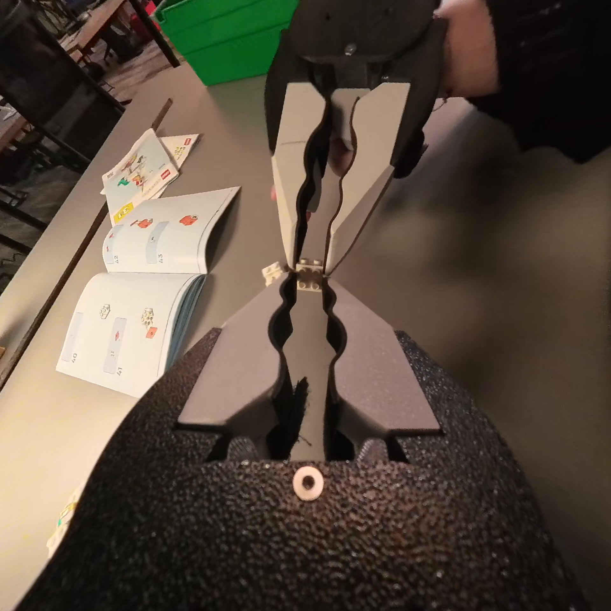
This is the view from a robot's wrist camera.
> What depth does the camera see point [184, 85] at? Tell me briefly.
Approximately 510 millimeters.
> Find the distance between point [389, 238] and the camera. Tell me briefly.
Depth: 206 millimeters.
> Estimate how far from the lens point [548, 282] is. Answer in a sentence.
Point [548, 282] sits about 154 millimeters away.
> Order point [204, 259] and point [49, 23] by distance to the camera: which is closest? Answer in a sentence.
That's point [204, 259].
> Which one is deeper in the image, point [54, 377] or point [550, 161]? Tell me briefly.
Farther: point [54, 377]
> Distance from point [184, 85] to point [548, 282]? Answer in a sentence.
I get 676 millimeters.
